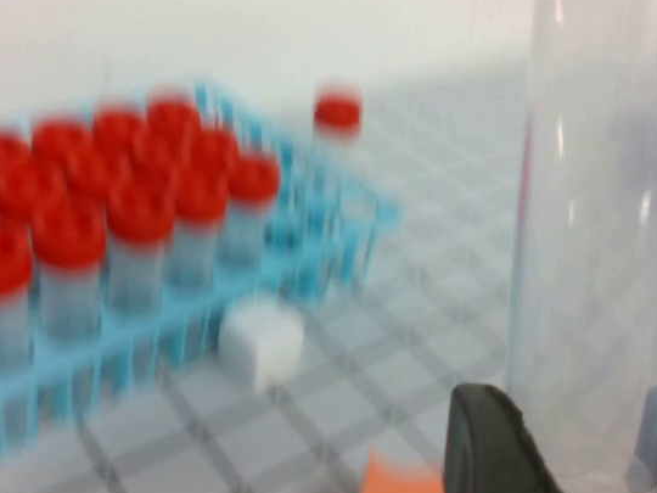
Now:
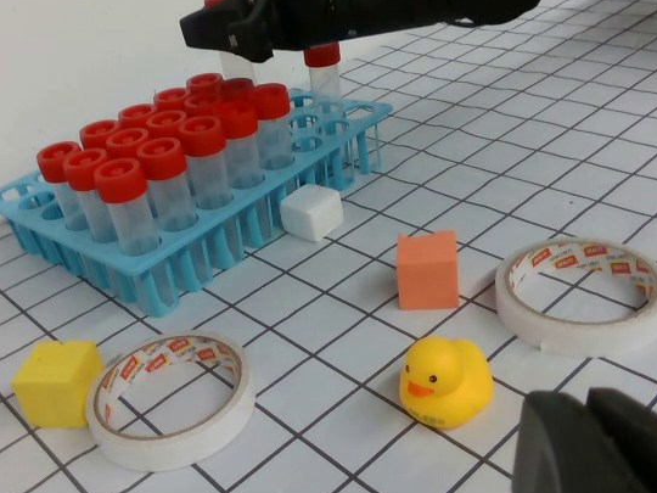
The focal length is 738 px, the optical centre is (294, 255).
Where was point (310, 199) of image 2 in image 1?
[267, 325]
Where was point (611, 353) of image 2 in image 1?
out of view
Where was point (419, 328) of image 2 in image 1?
out of view
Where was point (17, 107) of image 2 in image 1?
out of view
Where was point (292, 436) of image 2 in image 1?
out of view
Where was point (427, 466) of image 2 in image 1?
out of view
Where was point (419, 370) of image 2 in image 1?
out of view
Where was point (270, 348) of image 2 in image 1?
out of view
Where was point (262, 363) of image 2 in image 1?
out of view
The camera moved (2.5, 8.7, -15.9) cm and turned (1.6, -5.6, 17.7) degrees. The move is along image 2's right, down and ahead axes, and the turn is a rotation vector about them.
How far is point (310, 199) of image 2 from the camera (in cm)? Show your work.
In image 1: (267, 325)
Lens distortion: small
With the camera's turn undone = (267, 325) rotated by (-1.6, 5.6, -17.7) degrees = (364, 340)
Parallax in y = 340 - 199 = 141 px
Pixels from centre = 340 - 255 = 85 px
Depth = (focal length * move down - pixels from centre * move ahead) / parallax = (738 * 8.7 - 85 * (-15.9)) / 141 = (6420.6 - (-1351.5)) / 141 = 7772.1 / 141 = 55.1 cm
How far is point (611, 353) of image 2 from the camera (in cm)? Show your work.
In image 1: out of view, so can't triangulate
Depth by eye ~ 42.1 cm
